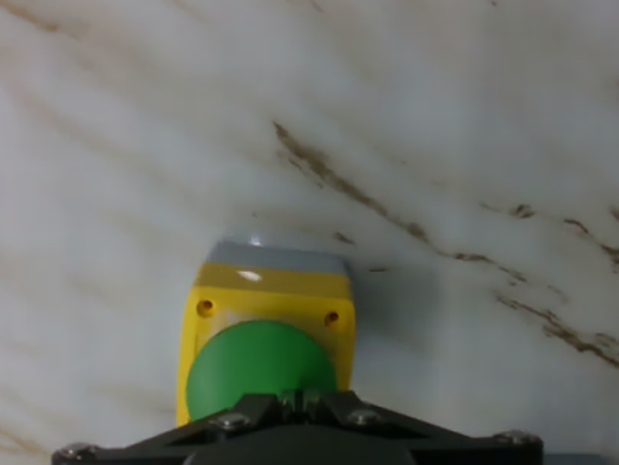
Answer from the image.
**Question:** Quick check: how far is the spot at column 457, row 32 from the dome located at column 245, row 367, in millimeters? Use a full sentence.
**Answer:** The vector from the spot at column 457, row 32 to the dome located at column 245, row 367 has a length of 183 mm.

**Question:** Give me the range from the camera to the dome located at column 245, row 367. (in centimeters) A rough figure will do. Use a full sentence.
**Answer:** The dome located at column 245, row 367 lies at roughly 26 cm from the camera.

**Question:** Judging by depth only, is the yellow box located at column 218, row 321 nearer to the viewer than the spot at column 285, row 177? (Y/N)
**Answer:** Y

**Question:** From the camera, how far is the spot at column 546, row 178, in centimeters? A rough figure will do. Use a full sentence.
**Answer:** The spot at column 546, row 178 appears at a camera distance of 34 cm.

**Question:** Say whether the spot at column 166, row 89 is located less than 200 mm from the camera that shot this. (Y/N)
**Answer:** N

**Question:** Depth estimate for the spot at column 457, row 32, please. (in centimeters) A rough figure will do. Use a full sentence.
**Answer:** Relative to the camera, the spot at column 457, row 32 sits at a depth of 32 cm.

